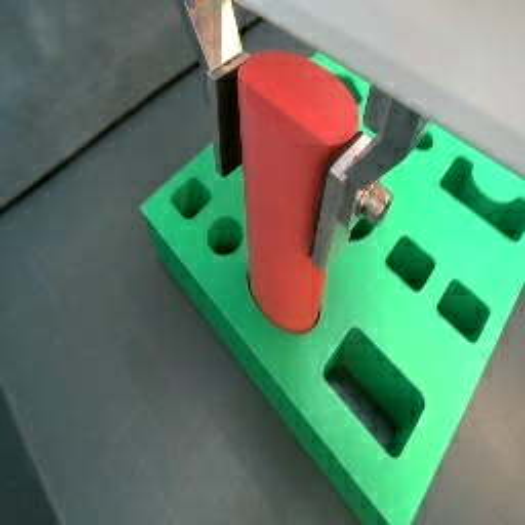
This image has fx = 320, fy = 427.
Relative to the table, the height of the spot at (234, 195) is 0.048 m.
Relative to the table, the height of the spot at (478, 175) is 0.048 m.
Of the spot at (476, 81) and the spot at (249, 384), the spot at (249, 384) is lower.
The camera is 0.236 m above the table.
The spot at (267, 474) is 0.000 m above the table.
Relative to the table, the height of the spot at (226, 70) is 0.157 m.
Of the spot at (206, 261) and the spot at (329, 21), the spot at (329, 21) is higher.
